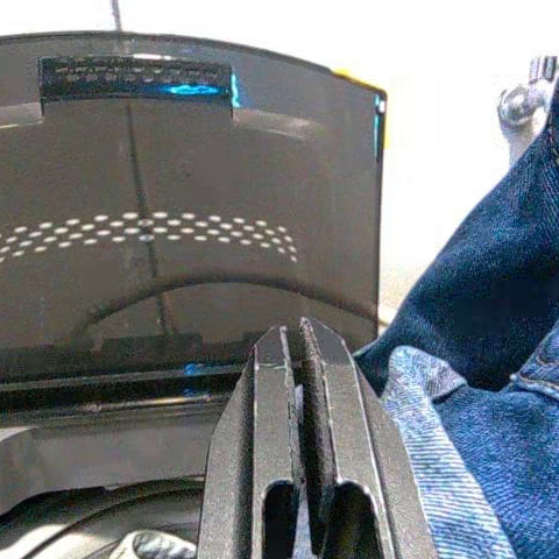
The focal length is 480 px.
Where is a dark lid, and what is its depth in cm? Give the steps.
Pixel: (92, 204)
Endpoints: (105, 34), (151, 368)
Size in pixels = √((151 - 105)² + (368 - 34)²) = 337 px
Real size ≈ 28.0 cm
Distance from the camera = focal length · real size / size in pixels = 480 · 28.0 / 337 = 39.9 cm
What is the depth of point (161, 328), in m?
0.43
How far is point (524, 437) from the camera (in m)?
0.10
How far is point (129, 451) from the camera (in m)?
0.41
